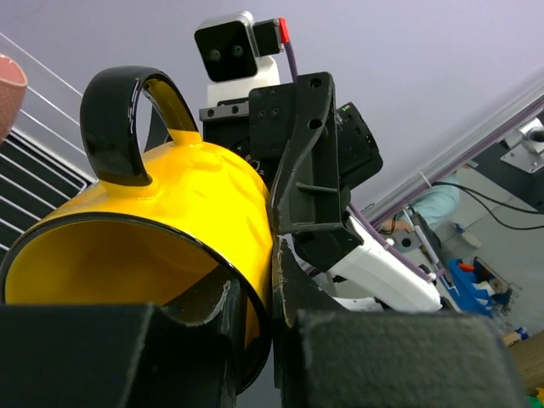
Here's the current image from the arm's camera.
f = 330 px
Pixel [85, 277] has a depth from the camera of 5 inches.
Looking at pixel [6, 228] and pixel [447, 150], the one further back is pixel [447, 150].
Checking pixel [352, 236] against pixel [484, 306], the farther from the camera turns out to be pixel [484, 306].
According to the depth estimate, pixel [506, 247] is 108 inches from the camera.
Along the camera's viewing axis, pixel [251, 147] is 8 inches out.
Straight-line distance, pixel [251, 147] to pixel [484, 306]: 107 inches.
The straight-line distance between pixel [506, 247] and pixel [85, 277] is 129 inches.
